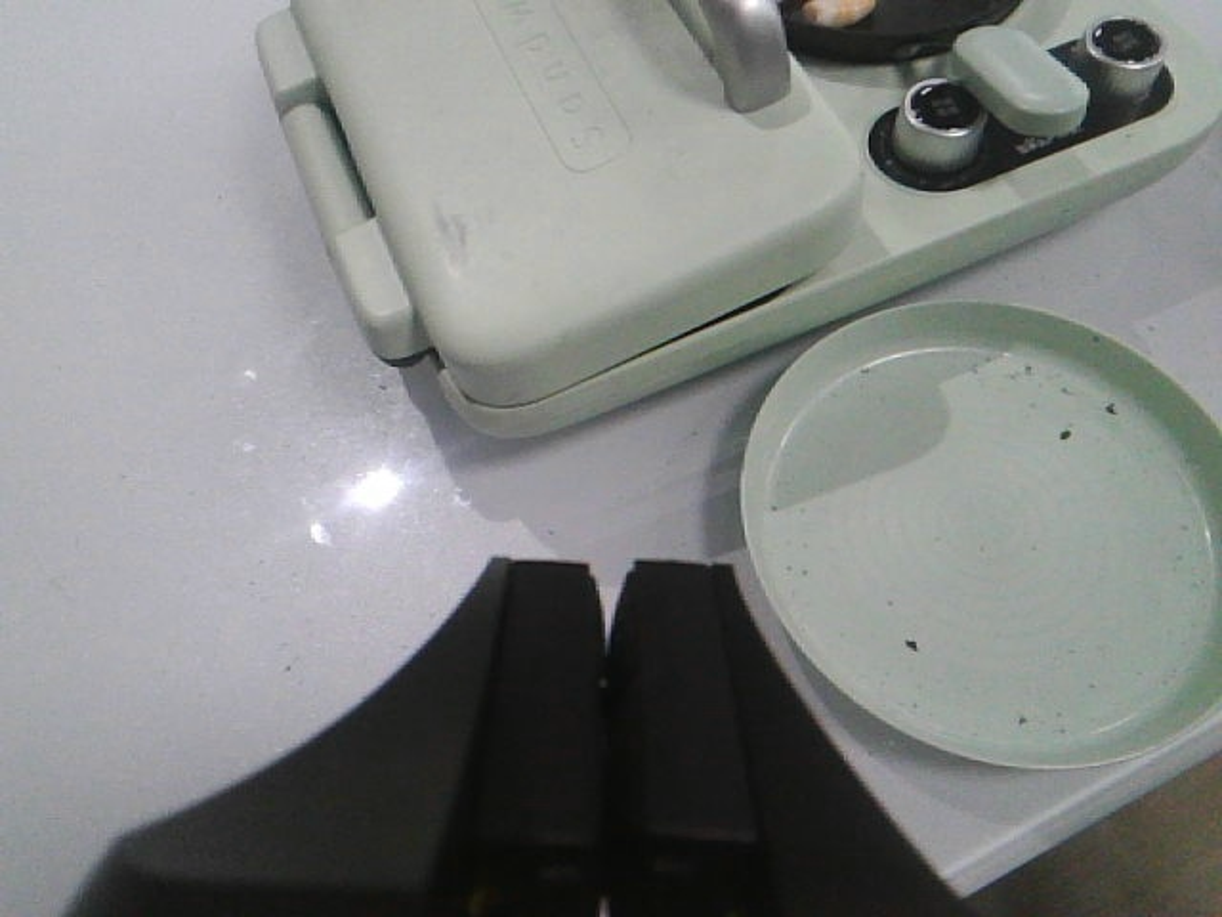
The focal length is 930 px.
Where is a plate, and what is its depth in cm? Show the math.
Position in the image: (982, 491)
Opposite edges: (982, 302), (982, 759)
Span in pixels = 759 - 302 = 457 px
Real span ~ 18.2 cm
Depth = focal length * real span / span in pixels = 930 * 18.2 / 457 = 37.0 cm
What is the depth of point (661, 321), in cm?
32.8
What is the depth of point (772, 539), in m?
0.364
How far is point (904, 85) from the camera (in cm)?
40.5
